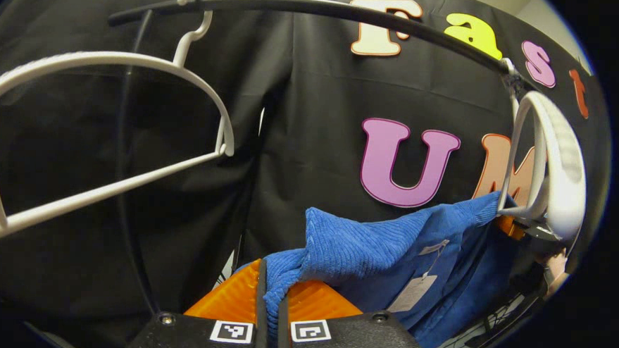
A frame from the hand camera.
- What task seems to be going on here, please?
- Handling a garment on a hanger
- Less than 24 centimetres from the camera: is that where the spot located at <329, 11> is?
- Yes
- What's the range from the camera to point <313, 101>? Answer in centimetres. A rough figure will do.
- Roughly 75 centimetres
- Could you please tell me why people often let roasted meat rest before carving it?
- Resting helps the meat hold on to more of its juices when it is cut.
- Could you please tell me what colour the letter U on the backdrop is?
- The letter U is light purple.
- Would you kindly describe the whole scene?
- A gripper with orange pads and square black-and-white markers is holding a textured piece of fabric with a tag on it. White hangers are visible on the left and right, and a dark curved bar runs across the top. Behind them is a black cloth backdrop decorated with colourful cut-out letters.
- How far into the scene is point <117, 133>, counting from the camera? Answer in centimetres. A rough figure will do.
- Roughly 14 centimetres
